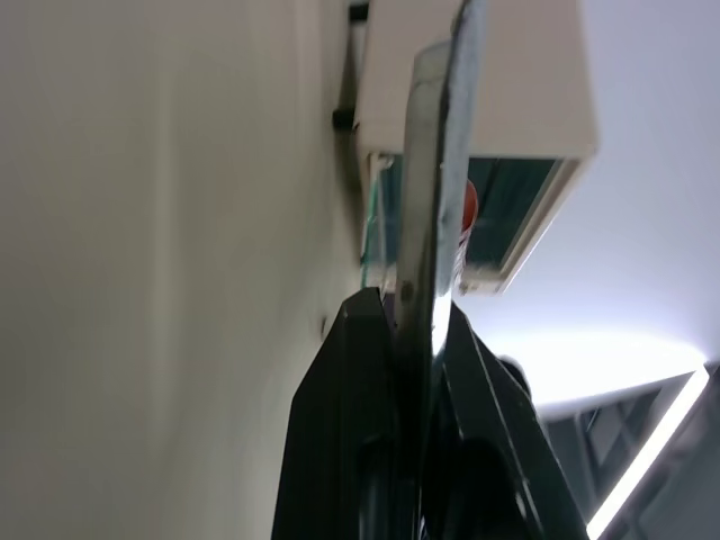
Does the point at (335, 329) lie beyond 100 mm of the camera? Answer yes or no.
No
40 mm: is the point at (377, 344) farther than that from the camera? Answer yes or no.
Yes
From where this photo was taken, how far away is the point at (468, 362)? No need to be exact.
66 mm
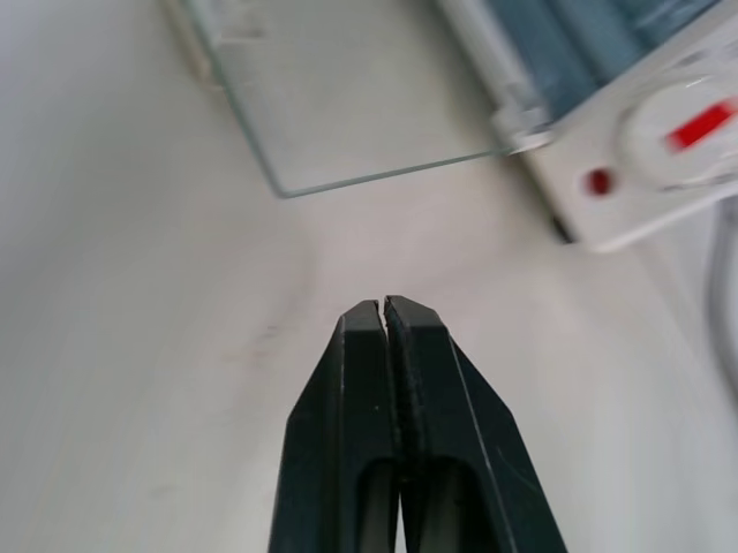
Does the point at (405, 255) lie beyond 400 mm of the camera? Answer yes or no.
No
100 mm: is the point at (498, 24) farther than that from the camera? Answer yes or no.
Yes
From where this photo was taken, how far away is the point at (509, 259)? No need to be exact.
218 mm
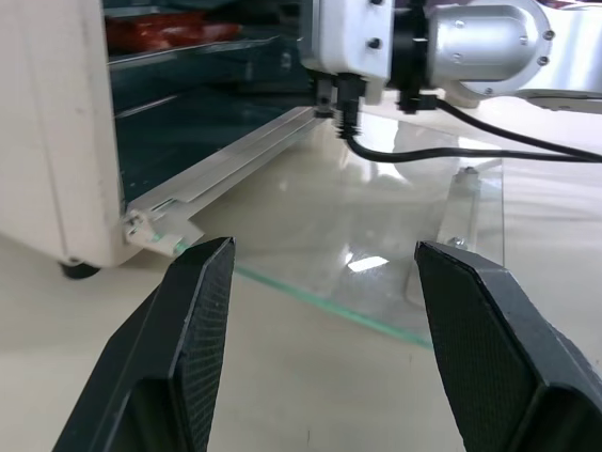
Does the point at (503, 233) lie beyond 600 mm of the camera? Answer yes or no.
No
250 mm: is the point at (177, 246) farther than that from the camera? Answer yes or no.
No
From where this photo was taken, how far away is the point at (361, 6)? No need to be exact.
203 mm
